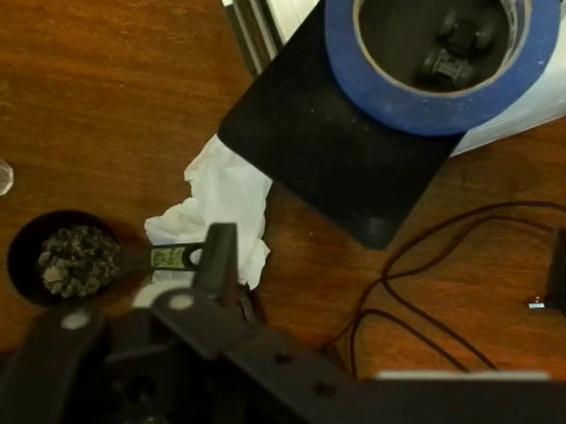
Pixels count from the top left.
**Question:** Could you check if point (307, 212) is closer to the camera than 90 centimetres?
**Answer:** Yes.

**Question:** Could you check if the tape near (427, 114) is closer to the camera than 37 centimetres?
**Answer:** Yes.

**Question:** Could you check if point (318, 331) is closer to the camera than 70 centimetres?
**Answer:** Yes.

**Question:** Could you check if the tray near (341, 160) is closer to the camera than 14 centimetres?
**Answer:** No.

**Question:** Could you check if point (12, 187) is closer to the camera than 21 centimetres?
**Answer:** No.

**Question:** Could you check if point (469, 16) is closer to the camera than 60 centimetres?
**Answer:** Yes.

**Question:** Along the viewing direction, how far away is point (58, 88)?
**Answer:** I'd say 52.9 centimetres.

